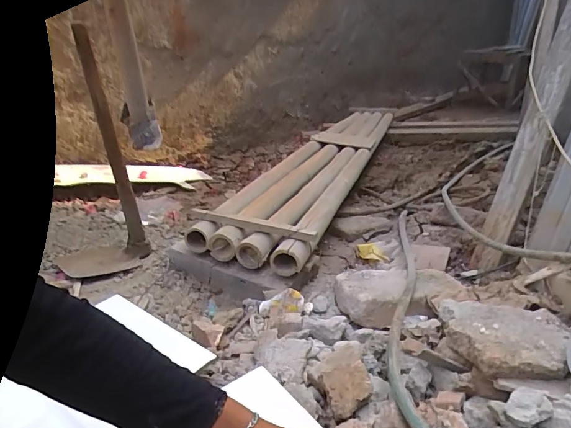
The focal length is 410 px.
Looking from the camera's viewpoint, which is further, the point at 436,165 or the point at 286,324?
the point at 436,165

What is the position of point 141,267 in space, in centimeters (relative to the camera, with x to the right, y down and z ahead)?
(-38.7, 14.3, 110.3)

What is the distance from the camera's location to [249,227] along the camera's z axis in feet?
3.402

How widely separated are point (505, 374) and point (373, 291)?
350 mm

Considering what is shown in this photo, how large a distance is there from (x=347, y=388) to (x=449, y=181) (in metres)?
1.332

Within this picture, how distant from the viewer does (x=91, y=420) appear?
0.575 m

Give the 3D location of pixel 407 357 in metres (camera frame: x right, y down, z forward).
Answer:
(0.203, 0.239, 0.681)

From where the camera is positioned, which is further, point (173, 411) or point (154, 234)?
point (154, 234)

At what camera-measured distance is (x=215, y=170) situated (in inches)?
79.69

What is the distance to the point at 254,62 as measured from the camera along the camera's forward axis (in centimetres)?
210.0

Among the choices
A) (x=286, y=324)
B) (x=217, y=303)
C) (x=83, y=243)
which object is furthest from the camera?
(x=83, y=243)

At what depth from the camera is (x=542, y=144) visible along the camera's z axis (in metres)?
1.064

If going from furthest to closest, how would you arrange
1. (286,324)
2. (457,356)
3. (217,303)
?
1. (217,303)
2. (286,324)
3. (457,356)

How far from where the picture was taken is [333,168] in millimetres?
1616

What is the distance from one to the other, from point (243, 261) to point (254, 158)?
1242 millimetres

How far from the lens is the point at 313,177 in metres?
1.460

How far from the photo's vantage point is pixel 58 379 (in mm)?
397

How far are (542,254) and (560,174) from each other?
0.307 metres

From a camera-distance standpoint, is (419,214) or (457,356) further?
(419,214)

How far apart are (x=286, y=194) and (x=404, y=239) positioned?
15.83 inches

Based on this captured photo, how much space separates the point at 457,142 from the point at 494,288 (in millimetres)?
1814

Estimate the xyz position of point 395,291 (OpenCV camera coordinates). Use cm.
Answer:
(23.7, 16.7, 88.1)

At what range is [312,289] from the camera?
1042 millimetres
